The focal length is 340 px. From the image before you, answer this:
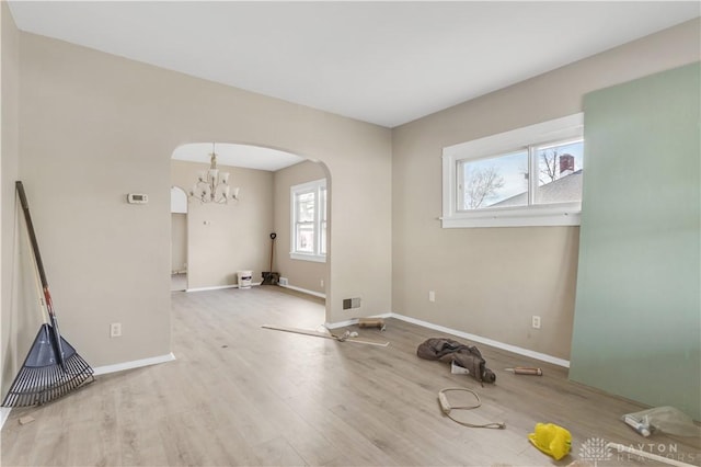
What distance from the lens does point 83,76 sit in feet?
9.16

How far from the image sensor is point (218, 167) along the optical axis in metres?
7.44

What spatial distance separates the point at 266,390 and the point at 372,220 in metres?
2.75

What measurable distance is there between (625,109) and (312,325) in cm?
393

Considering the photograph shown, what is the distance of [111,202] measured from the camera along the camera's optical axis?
9.53ft

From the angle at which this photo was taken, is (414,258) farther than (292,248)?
No

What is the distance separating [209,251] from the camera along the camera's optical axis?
7.31m

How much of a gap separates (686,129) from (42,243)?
15.9 feet

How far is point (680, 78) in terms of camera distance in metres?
2.41

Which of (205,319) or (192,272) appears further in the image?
(192,272)

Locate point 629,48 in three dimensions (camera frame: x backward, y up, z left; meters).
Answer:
(-2.69, 1.48, -2.24)

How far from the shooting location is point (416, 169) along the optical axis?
4586mm

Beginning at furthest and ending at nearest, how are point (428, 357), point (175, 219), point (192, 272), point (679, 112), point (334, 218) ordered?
point (175, 219) > point (192, 272) > point (334, 218) > point (428, 357) > point (679, 112)

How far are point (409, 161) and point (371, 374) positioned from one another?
2919mm

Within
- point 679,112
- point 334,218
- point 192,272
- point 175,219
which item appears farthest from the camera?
point 175,219

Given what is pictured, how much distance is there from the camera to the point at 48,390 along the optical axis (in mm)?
2402

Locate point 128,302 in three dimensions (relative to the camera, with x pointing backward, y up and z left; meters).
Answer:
(-2.98, -0.61, 1.97)

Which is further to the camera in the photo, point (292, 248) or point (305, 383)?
point (292, 248)

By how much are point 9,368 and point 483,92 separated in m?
4.78

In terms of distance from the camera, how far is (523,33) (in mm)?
2584

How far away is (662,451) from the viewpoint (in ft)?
6.29

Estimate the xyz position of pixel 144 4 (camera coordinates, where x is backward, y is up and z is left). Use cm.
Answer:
(-228, 155, 140)

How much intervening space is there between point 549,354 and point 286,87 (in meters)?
3.75
